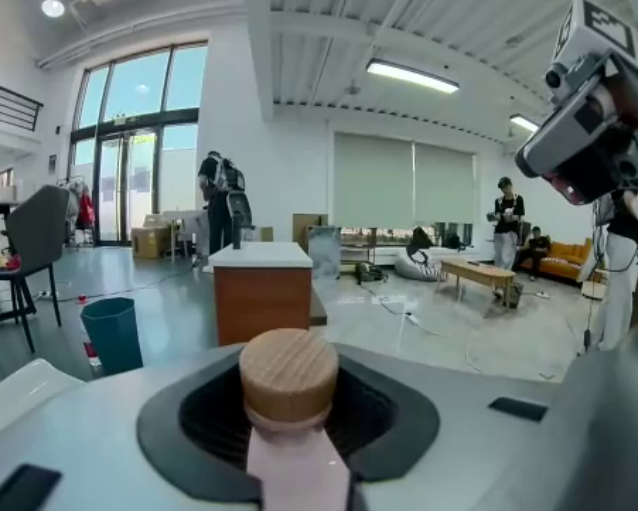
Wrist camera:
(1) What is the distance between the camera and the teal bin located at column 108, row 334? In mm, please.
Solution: That's 550 mm.
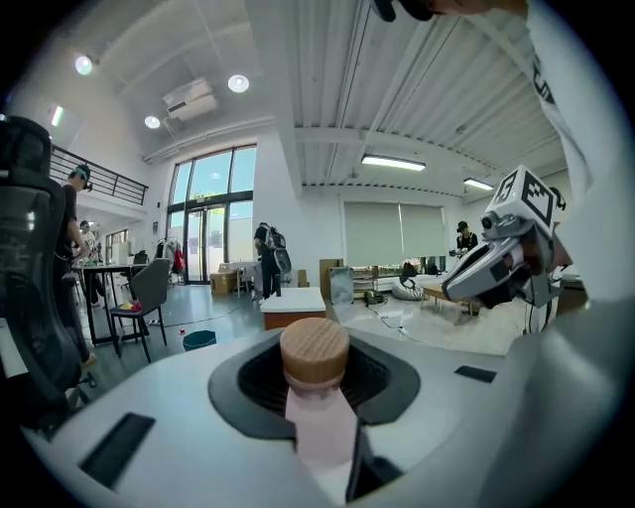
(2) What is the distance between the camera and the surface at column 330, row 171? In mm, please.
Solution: That's 2977 mm.
